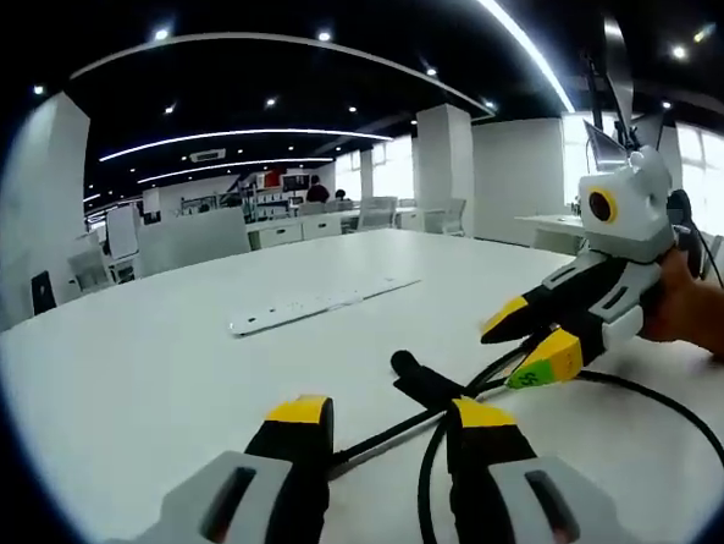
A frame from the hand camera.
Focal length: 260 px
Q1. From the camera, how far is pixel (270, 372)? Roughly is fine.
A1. I'd estimate 8 in.

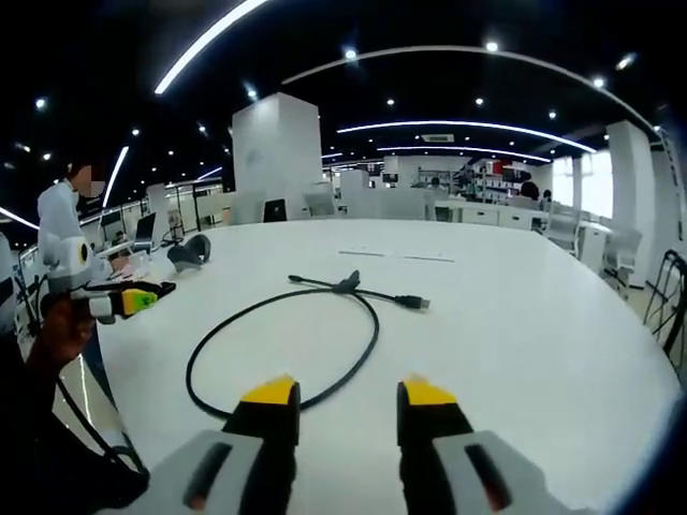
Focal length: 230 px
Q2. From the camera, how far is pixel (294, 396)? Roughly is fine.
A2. I'd estimate 4 in.

